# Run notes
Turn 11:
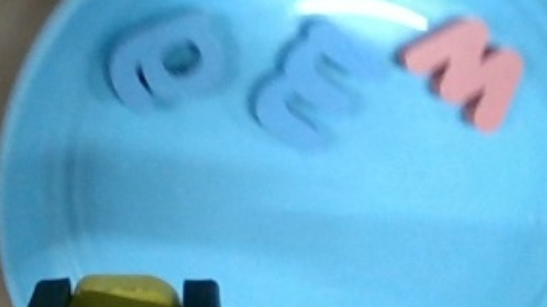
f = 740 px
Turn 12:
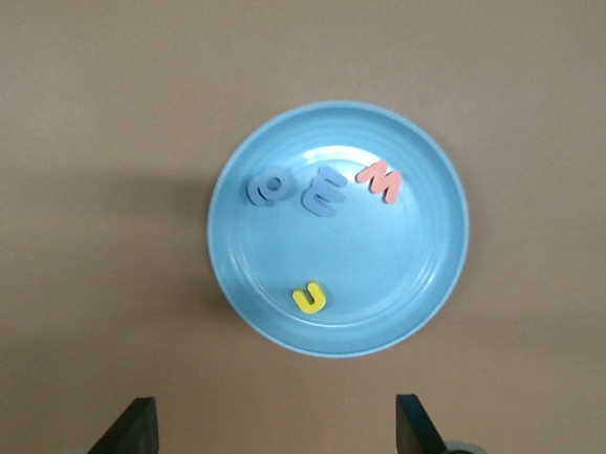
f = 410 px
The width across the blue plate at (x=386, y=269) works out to 19.7 centimetres.
